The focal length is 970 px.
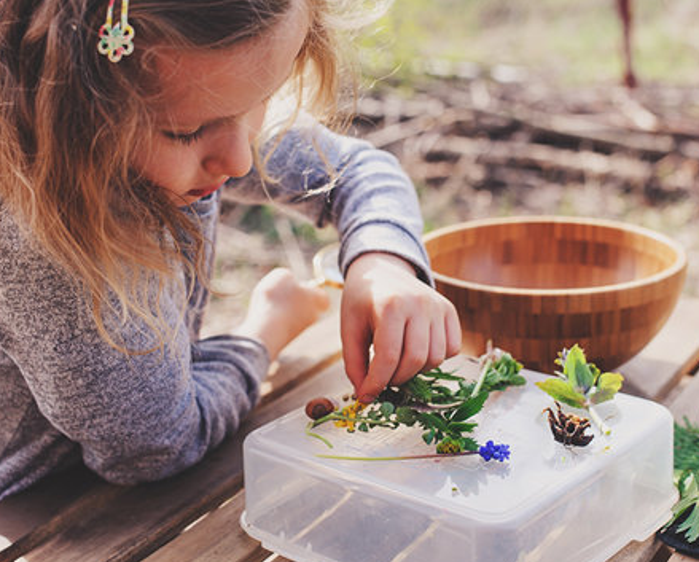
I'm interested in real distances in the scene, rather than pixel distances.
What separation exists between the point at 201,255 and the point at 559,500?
1.61 ft

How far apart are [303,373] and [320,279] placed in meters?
0.12

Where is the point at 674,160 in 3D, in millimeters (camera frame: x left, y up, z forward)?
(-1131, 422, 3379)

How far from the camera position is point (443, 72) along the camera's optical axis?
3835mm

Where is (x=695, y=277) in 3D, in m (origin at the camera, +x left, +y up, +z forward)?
(-1.00, 0.01, 2.82)

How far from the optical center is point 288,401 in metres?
1.16

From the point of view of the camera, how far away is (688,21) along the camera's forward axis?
19.2ft

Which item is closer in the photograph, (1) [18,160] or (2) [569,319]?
(1) [18,160]

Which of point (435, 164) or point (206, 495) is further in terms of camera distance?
point (435, 164)

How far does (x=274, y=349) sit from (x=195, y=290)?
12 cm

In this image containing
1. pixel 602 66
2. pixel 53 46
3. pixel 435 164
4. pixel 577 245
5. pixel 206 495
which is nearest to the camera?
pixel 53 46

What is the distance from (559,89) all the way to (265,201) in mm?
3214

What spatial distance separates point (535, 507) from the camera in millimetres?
727

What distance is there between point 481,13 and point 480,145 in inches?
139

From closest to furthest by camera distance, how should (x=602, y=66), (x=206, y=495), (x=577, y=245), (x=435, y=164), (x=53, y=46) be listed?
(x=53, y=46), (x=206, y=495), (x=577, y=245), (x=435, y=164), (x=602, y=66)

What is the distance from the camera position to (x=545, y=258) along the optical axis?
4.02ft

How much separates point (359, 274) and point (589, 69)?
4.35 m

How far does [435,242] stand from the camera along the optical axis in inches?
46.6

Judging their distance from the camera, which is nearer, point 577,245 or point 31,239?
point 31,239

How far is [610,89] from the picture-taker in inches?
161

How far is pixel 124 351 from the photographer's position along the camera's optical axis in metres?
0.89

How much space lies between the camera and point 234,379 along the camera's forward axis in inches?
42.6

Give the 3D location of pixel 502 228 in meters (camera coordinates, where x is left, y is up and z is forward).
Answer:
(-0.19, 0.07, 1.22)
